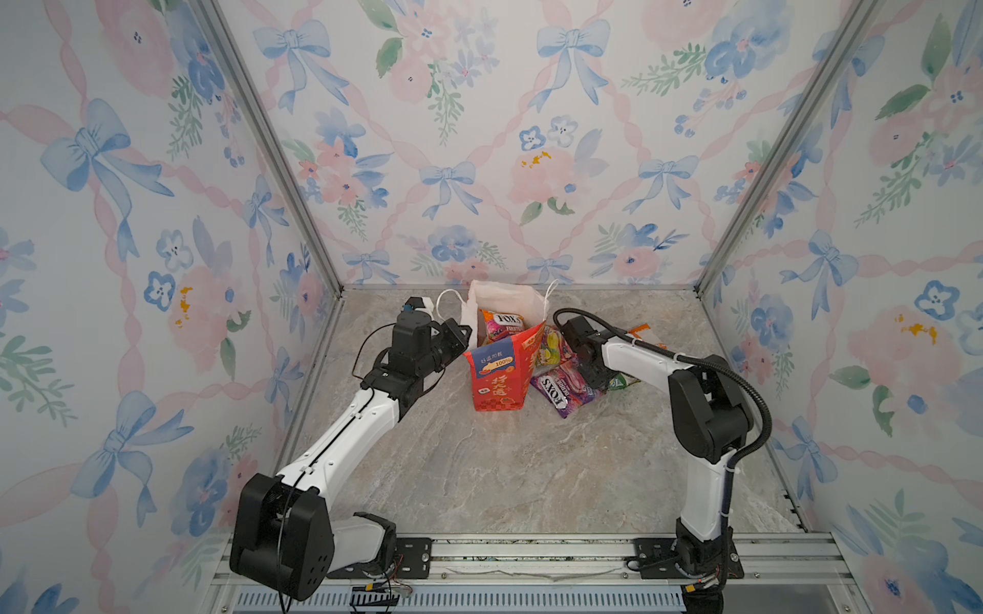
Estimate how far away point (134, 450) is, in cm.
56.1
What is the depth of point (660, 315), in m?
1.168
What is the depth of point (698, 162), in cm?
95.4
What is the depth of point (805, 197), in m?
0.858
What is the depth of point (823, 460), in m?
0.804
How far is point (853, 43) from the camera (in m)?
0.729
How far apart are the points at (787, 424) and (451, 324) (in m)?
0.827
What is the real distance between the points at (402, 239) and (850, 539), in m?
1.237
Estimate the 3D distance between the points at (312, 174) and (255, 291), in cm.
33.4
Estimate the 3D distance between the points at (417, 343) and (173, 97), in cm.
57.9
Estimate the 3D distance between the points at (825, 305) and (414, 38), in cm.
100.5
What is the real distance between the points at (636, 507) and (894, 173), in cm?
77.9
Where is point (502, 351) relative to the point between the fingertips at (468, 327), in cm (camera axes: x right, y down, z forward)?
7.3, 4.8, -3.9
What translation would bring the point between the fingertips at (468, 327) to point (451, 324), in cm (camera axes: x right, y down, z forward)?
-2.4, -0.6, -10.2
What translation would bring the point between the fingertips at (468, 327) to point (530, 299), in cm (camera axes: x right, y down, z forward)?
14.0, -6.5, 6.8
